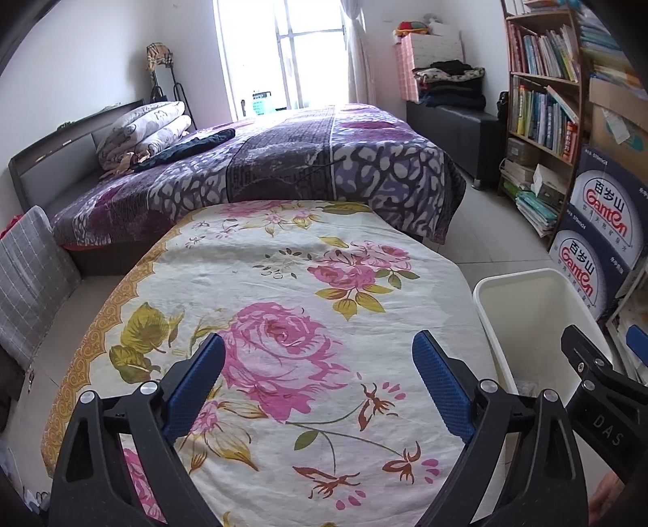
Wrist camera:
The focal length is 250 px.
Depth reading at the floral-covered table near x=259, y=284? 13.8 inches
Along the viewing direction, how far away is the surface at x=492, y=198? 40.4 inches
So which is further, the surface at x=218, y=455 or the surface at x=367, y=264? the surface at x=367, y=264
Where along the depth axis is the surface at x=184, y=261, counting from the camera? 16.4 inches
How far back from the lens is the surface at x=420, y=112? 64.9 inches
